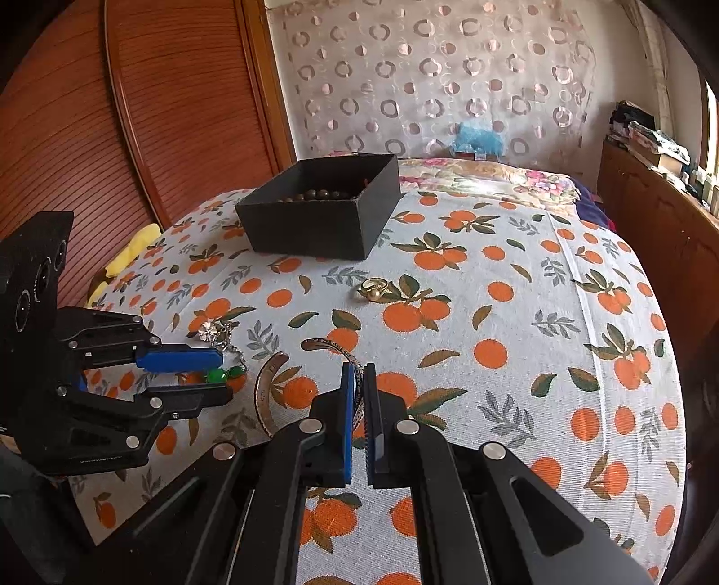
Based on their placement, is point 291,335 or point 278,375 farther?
point 291,335

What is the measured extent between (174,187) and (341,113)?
1.55 m

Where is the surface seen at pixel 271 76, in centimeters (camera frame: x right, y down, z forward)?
(-69.0, -179.8, 156.6)

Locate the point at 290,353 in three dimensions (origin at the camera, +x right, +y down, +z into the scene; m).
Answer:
(-0.044, 0.032, 0.175)

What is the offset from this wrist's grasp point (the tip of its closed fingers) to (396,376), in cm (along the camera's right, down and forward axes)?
(2.1, 0.5, 2.3)

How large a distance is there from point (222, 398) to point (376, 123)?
2168mm

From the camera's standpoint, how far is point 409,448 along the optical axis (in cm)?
7.3

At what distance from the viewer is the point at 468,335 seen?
16.4cm

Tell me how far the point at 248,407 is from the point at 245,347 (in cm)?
4.9

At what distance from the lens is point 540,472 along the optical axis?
96mm

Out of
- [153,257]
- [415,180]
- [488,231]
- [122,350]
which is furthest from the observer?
[415,180]

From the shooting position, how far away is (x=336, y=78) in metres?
1.57

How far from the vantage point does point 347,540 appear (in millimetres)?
92

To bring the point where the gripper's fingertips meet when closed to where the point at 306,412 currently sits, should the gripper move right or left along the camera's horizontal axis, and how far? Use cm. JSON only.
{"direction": "left", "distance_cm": 3.0}

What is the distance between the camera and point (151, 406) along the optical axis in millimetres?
107

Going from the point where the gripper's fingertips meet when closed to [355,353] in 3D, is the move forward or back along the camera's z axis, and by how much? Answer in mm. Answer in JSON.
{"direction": "forward", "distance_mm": 39}

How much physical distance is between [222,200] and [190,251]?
173mm

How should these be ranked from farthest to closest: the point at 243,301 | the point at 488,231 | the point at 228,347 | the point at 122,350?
1. the point at 488,231
2. the point at 243,301
3. the point at 228,347
4. the point at 122,350

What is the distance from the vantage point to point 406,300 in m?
0.19

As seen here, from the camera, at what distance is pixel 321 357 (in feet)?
0.56

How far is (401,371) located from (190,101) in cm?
120.4

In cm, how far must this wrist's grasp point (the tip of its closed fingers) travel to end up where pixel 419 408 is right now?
3.7

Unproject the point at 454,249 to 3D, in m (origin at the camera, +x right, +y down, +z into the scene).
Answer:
(0.083, -0.047, 0.227)

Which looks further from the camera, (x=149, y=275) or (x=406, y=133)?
(x=406, y=133)

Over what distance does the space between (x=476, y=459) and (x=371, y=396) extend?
0.142 ft

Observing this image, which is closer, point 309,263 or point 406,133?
point 309,263

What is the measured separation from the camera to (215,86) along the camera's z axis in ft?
2.54
